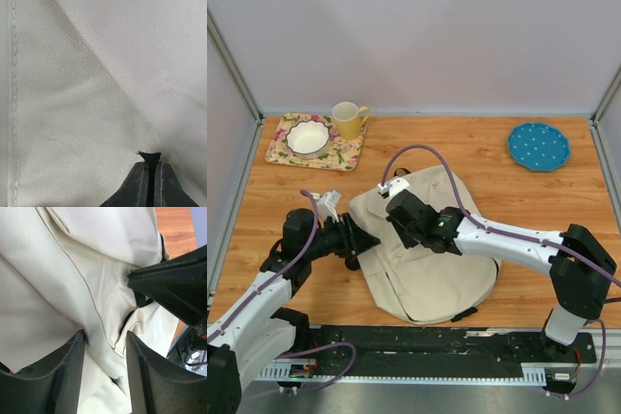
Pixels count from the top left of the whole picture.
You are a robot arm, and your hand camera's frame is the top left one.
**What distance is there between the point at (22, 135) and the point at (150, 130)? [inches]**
2.2 in.

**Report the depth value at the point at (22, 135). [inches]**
6.0 in.

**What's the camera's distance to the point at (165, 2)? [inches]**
5.1 in.

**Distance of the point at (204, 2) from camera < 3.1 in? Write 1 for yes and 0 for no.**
0

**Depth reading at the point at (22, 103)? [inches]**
5.8 in.

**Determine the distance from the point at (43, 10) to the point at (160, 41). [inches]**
1.9 in.

